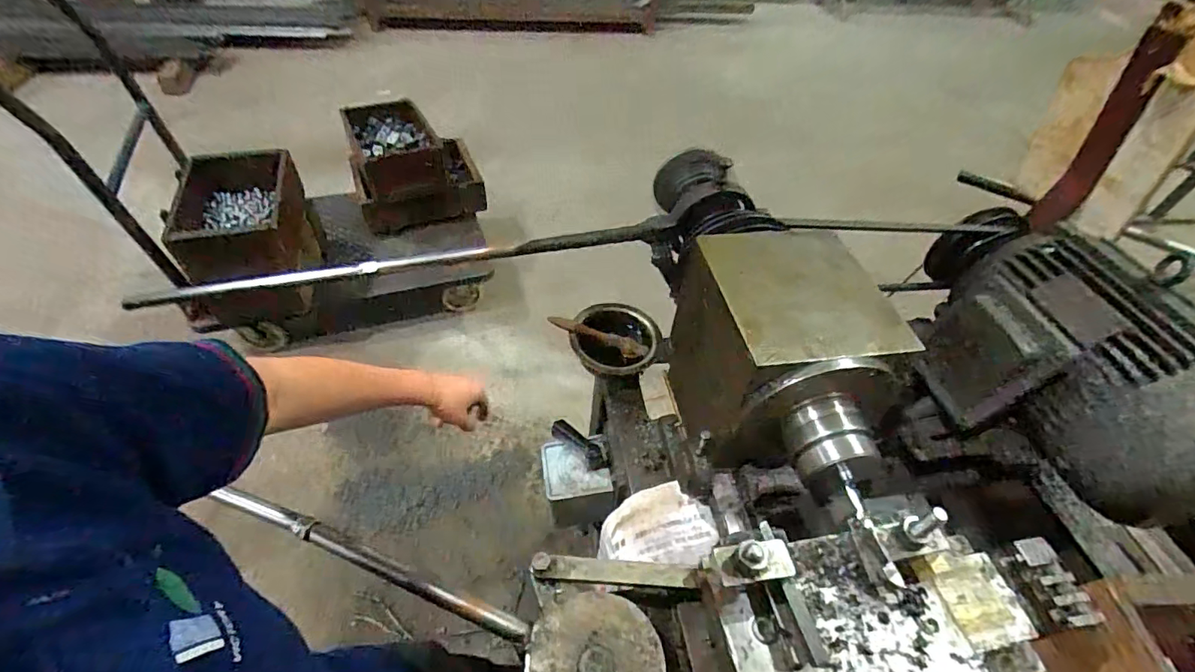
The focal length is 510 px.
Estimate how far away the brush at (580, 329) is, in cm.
75.4
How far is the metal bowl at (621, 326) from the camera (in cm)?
76.4
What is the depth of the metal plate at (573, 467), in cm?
72.0
